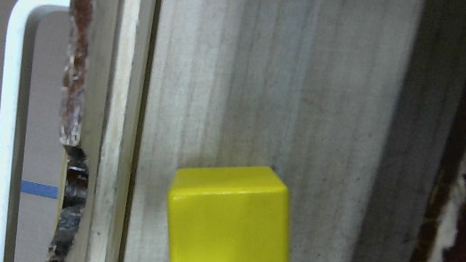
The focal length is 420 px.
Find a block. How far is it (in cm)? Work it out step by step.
Location: (228, 211)
Endpoints: (169, 236), (287, 236)
Span in the image = 287 - 169 = 118 px
Physical span ≈ 4.7 cm
Distance = focal length × physical span / span in the image = 420 × 4.7 / 118 = 16.7 cm
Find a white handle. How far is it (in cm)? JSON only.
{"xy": [44, 0], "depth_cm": 16.5}
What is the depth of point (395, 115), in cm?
21.2
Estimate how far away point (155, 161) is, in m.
0.219
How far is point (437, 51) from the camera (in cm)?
20.5
